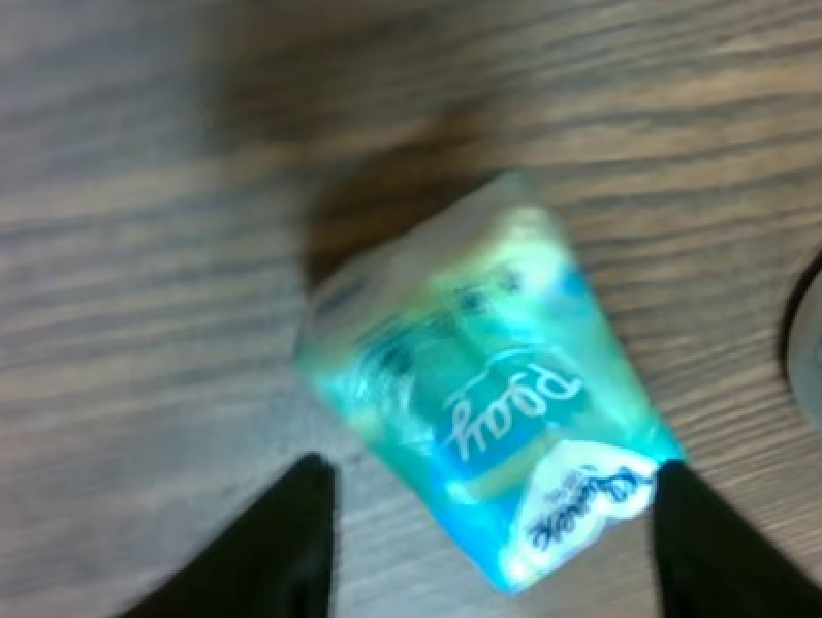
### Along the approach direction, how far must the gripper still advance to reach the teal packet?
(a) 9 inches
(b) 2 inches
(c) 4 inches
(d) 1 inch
d

